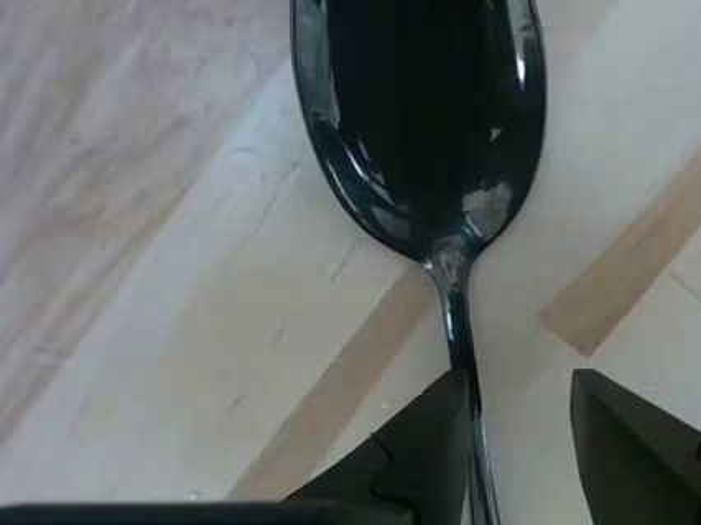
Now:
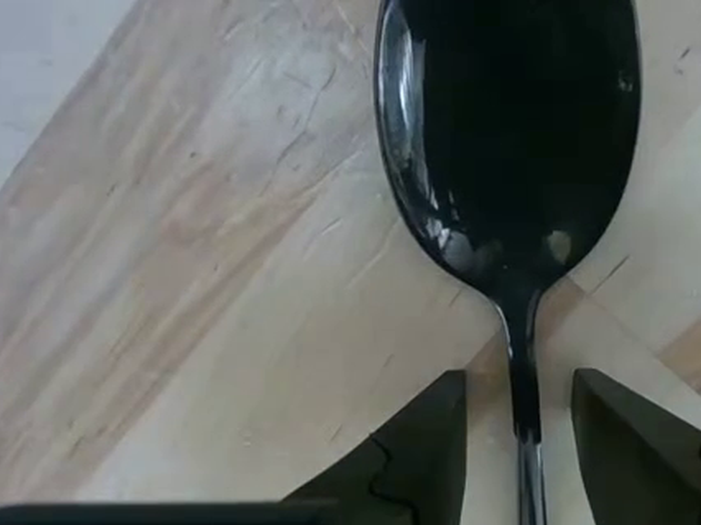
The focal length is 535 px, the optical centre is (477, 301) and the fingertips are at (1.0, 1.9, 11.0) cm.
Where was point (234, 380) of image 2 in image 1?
[128, 361]
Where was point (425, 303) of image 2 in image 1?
[315, 270]
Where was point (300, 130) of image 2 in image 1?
[178, 115]
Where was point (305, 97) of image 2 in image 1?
[181, 83]
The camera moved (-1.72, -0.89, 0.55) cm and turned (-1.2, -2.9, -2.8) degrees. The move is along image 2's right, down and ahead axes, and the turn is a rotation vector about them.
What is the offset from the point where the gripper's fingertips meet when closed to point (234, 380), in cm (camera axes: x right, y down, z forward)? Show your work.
Same point in image 1: (128, 361)
Lens distortion: small
With the camera's turn undone = (128, 361) rotated by (1.2, 2.9, 2.8) degrees = (164, 332)
Disparity in x = 164 - 234 = -70 px
Pixels from centre = 164 - 477 = -313 px
Depth = (focal length * move right - pixels from centre * move ahead) / disparity = (535 * (-1.72) - (-313) * 0.55) / (-70) = (-920.2 - (-172.15)) / (-70) = -748.05 / (-70) = 10.7 cm
Right of the camera = (x - centre x) * depth / focal length = (234 - 477) * 10.7 / 535 = -4.9 cm
Down from the camera = (y - centre y) * depth / focal length = (380 - 301) * 10.7 / 535 = 1.6 cm
Offset = (right, down, depth) - fingertips = (-4.9, 1.6, 10.7) - (1.0, 1.9, 11.0) = (-5.9, -0.3, -0.3) cm
Between the fingers? no
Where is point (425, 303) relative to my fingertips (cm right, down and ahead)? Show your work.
Same point in image 1: (315, 270)
Lens distortion: small
With the camera's turn undone = (315, 270) rotated by (1.2, 2.9, 2.8) degrees = (346, 252)
Disparity in x = 346 - 425 = -79 px
Pixels from centre = 346 - 477 = -131 px
Depth = (focal length * move right - pixels from centre * move ahead) / disparity = (535 * (-1.72) - (-131) * 0.55) / (-79) = (-920.2 - (-72.05)) / (-79) = -848.15 / (-79) = 10.7 cm
Right of the camera = (x - centre x) * depth / focal length = (425 - 477) * 10.7 / 535 = -1.0 cm
Down from the camera = (y - centre y) * depth / focal length = (303 - 301) * 10.7 / 535 = 0.0 cm
Offset = (right, down, depth) - fingertips = (-1.0, 0.0, 10.7) - (1.0, 1.9, 11.0) = (-2.0, -1.9, -0.3) cm
Between the fingers? no
